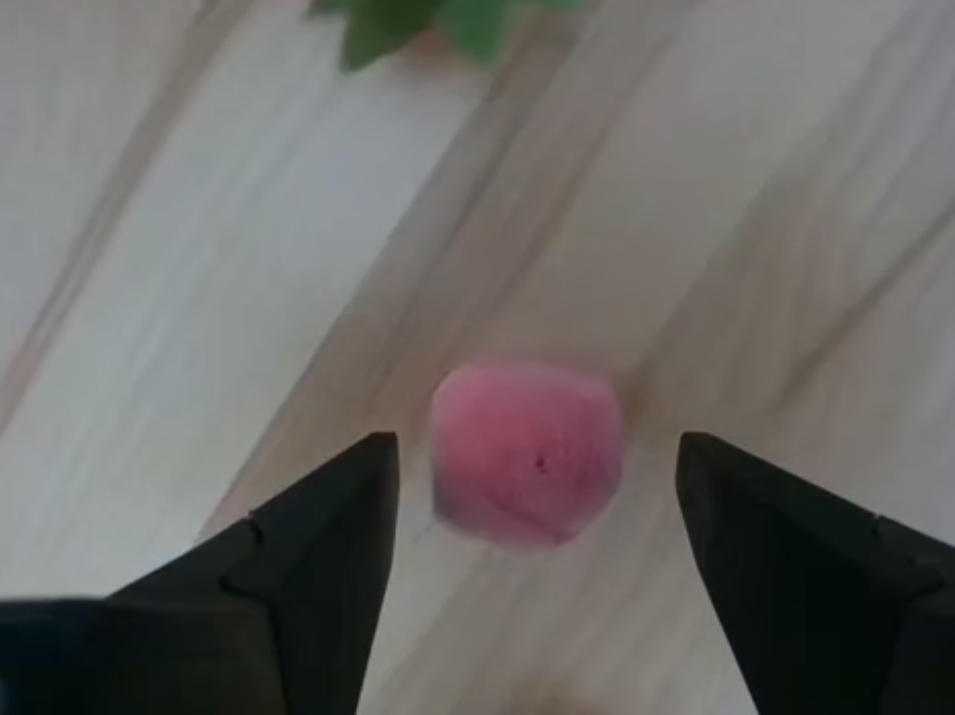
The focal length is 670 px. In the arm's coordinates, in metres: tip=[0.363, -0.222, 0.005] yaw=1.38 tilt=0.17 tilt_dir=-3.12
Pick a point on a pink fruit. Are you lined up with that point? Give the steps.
Pink fruit: pixel (525, 453)
Where the gripper would land: (544, 468)
Error right in the picture ≈ -0.003 m
Error up in the picture ≈ 0.005 m
Picture right, in the arm's axes = (cos(yaw), sin(yaw)) = (cos(1.38), sin(1.38)) = (0.190, 0.982)
Picture up, in the arm's axes = (-sin(yaw), cos(yaw)) = (-0.982, 0.190)
Move = error right × picture right + error up × picture up = -0.003 × (0.190, 0.982) + 0.005 × (-0.982, 0.190) = (-0.005, -0.002) m
Target = tip + move = (0.363, -0.222) + (-0.005, -0.002) = (0.358, -0.224) m
Distance to move = √((-0.005)² + (-0.002)²) = 0.005 m
Lined up (within 0.02 m)? 0.005 < 0.02, so yes
